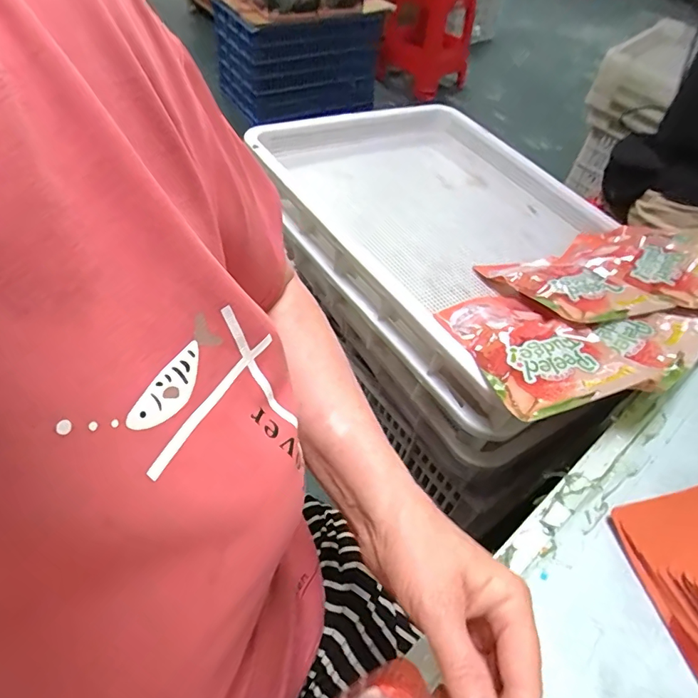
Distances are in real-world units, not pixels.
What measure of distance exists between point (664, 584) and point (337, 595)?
0.287 m

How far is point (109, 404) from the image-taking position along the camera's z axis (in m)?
0.170

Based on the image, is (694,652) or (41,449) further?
(694,652)

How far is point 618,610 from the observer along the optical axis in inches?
15.25

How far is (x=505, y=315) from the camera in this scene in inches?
21.88

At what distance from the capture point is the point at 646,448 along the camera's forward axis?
19.18 inches

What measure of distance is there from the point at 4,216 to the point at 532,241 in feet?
2.591

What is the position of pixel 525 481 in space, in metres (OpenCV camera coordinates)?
(0.263, 0.196, 0.687)

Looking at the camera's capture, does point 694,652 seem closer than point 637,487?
Yes

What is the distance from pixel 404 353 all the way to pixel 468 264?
0.716 feet

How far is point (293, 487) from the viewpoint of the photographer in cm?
24.1

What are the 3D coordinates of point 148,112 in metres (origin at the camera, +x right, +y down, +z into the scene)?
(-0.083, -0.097, 0.191)

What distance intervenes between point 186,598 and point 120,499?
0.183 feet

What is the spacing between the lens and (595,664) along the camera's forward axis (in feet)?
1.196

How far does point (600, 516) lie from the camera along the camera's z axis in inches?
17.25

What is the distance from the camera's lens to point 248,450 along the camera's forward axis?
21.8 cm

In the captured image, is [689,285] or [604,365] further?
[689,285]

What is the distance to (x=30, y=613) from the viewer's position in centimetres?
14.6

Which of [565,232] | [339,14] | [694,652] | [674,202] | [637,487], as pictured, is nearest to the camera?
[694,652]

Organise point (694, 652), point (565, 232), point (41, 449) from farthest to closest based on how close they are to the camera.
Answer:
point (565, 232) > point (694, 652) > point (41, 449)

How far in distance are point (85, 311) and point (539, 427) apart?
1.751 feet

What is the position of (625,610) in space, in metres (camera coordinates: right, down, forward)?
(0.232, 0.219, 0.387)

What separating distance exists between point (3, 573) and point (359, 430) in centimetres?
20.8
